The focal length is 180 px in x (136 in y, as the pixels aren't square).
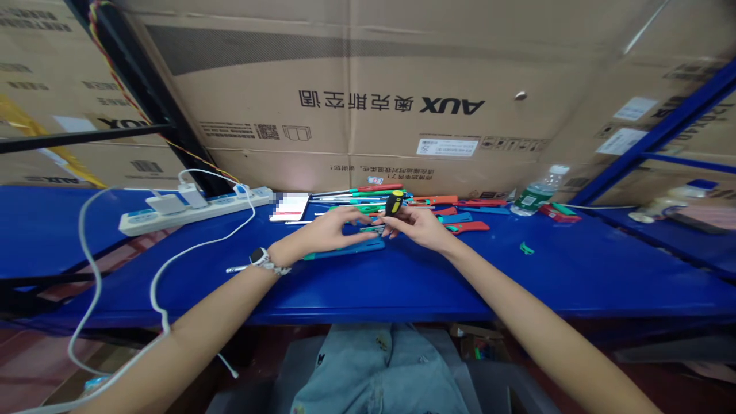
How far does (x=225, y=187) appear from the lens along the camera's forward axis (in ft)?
1.729

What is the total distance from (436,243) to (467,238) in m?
0.248

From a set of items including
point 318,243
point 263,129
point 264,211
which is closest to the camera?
point 318,243

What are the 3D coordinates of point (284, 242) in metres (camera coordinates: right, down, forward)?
(-0.133, 0.070, 0.272)

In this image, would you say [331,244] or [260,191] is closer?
[331,244]

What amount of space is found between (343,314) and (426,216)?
0.343 metres

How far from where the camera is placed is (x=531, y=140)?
0.451 meters

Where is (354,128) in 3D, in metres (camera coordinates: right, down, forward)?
(-0.045, -0.239, 0.425)

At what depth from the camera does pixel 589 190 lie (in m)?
0.594

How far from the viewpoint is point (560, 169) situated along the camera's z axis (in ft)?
1.455

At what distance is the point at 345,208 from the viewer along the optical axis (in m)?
0.334

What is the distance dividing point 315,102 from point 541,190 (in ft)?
2.034

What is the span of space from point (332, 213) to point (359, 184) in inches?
9.91

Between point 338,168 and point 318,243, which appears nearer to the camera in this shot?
point 318,243

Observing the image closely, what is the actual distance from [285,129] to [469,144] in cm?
43.8

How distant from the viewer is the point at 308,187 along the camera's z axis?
543 mm

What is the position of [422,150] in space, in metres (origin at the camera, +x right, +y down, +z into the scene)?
(0.122, -0.187, 0.463)

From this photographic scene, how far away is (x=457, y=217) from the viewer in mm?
466

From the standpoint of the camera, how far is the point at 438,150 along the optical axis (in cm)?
46.5

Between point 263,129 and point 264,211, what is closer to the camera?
point 263,129

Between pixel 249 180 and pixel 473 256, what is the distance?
0.596 m

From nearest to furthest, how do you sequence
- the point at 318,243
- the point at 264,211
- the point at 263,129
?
the point at 318,243 < the point at 263,129 < the point at 264,211

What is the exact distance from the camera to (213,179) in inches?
19.90
